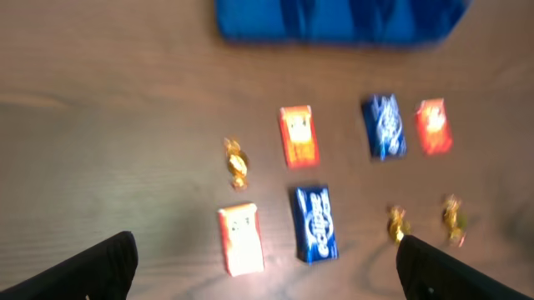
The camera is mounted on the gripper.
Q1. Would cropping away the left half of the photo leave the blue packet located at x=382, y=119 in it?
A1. yes

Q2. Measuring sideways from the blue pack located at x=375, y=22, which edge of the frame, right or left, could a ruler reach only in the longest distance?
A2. left

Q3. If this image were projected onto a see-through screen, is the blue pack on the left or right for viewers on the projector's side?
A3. right

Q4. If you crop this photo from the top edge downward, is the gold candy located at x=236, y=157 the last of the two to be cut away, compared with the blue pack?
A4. yes

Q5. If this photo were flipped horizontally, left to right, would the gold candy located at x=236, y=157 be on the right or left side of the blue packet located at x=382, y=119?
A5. right

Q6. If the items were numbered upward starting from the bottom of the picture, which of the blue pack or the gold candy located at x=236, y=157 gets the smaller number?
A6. the gold candy

